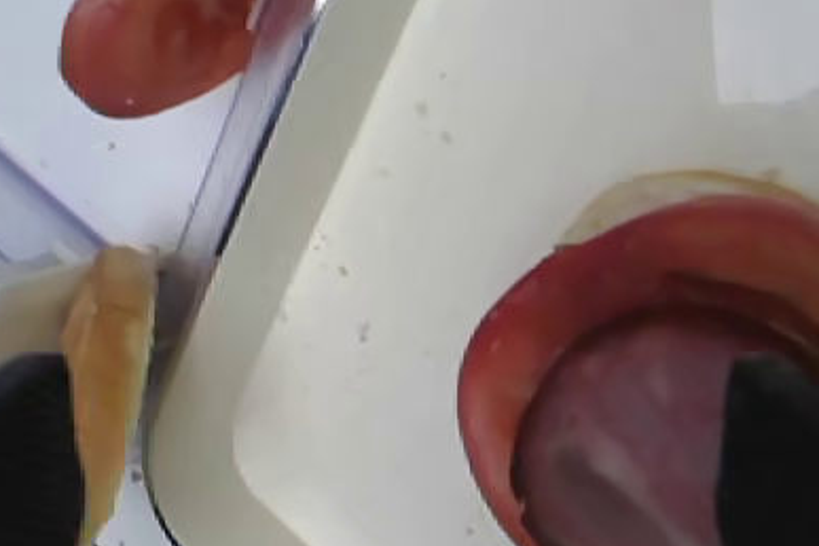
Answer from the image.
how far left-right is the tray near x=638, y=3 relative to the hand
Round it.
right by 0.05 m
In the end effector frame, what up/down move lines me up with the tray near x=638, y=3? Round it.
up by 0.02 m
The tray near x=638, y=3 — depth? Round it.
around 0.22 m
